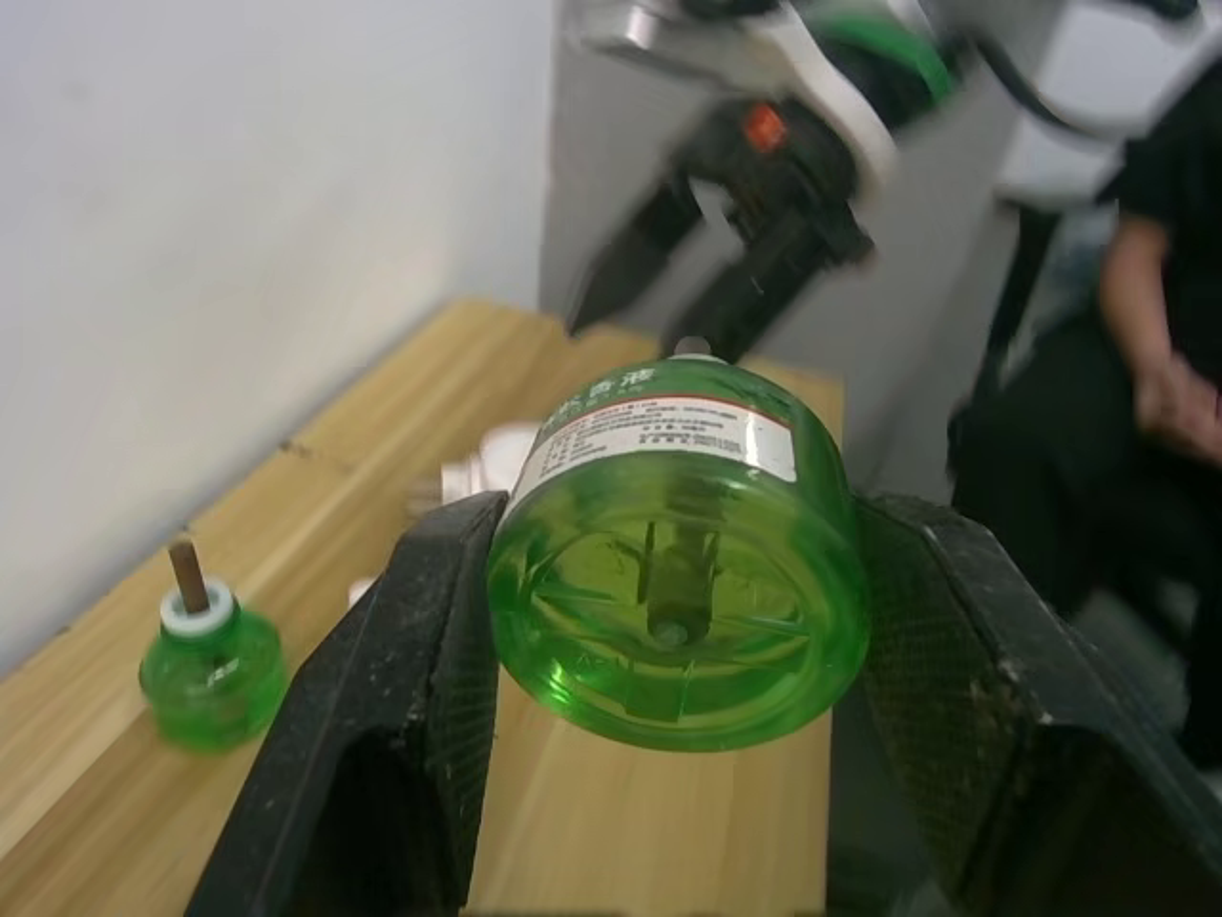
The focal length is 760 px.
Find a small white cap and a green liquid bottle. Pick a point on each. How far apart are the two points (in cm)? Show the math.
Small white cap: at (184, 625), depth: about 22.5 cm
Green liquid bottle: at (676, 577), depth: about 8.4 cm
Gap across the image: about 13.8 cm
Depth gap = 22.5 - 8.4 = 14.1 cm
Total distance = sqrt(gap across the image^2 + depth gap^2) = sqrt(13.8^2 + 14.1^2) = 19.7 cm
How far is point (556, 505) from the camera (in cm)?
8.3
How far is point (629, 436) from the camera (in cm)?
8.5
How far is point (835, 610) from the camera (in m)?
0.083
